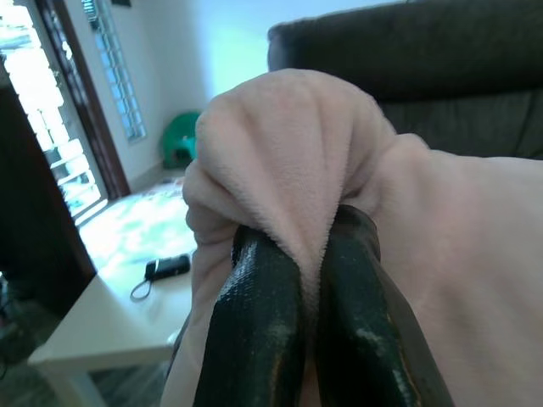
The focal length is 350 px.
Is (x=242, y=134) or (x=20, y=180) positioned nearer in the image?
(x=242, y=134)

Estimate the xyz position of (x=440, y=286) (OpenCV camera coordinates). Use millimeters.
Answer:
(46, 23, 95)

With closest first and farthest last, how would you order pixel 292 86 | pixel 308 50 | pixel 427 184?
1. pixel 292 86
2. pixel 427 184
3. pixel 308 50

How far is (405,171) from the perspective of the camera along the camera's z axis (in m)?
0.110

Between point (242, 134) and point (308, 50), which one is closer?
point (242, 134)

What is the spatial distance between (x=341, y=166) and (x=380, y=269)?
3.0 cm

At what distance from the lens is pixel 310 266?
0.213 feet

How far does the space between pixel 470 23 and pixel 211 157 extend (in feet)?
3.046

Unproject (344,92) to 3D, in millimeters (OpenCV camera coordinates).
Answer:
(19, -30, 94)

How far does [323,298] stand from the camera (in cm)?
6.2

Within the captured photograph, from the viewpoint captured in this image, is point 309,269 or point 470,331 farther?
point 470,331

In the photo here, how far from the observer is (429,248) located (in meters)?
0.099

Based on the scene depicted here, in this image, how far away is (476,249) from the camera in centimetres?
9.9

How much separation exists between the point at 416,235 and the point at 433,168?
2.7 cm

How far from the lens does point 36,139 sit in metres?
0.860

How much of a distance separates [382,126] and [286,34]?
2.669 feet

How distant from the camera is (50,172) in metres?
0.899

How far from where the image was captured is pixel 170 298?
0.876 metres

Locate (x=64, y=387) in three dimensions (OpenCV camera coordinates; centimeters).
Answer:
(-50.3, 43.8, 82.3)

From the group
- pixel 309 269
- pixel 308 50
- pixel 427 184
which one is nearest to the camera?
pixel 309 269

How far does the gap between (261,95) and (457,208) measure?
0.070 metres

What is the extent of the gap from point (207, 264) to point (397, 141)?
0.077m

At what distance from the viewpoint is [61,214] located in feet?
3.064
